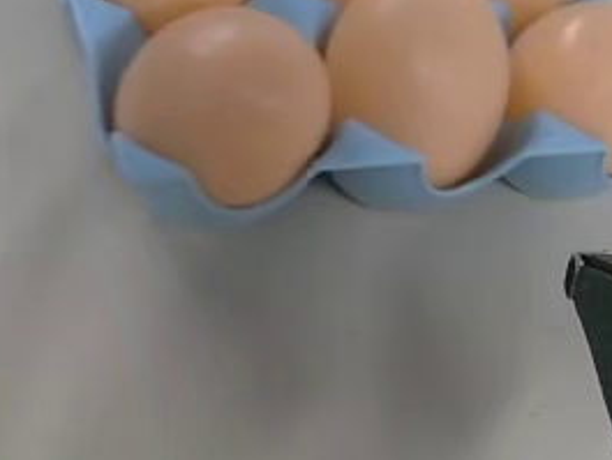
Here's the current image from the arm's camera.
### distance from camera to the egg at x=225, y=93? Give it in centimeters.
16.5

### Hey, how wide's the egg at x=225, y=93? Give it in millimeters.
38

